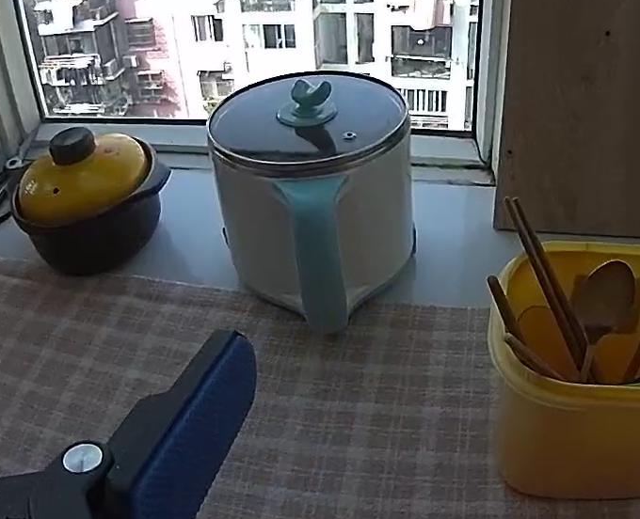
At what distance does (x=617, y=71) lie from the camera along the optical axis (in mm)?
448

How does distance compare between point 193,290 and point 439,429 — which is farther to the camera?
point 193,290

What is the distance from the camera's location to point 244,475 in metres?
0.389

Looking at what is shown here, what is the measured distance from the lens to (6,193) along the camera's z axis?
0.695 meters

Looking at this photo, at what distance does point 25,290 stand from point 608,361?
1.782 ft

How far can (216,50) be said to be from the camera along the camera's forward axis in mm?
677

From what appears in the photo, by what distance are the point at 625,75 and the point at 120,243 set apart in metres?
0.506

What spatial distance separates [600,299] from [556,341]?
58 millimetres

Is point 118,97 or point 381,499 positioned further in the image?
point 118,97

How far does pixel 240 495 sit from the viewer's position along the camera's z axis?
0.376 meters

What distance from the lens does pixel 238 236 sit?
0.481m

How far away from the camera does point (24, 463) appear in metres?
0.401

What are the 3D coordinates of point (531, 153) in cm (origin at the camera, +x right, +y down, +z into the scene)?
(19.7, -9.9, 51.3)

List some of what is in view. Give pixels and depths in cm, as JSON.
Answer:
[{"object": "blue handle", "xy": [314, 199], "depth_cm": 39.5}, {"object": "yellow-lidded pot", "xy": [88, 199], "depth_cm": 52.0}, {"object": "checked cloth", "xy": [291, 491], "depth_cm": 37.7}]

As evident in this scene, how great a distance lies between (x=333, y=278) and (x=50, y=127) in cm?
59.7

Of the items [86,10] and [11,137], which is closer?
[86,10]

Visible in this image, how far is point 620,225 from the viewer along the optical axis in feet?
1.726

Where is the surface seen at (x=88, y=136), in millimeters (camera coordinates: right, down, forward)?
(-237, -113, 543)
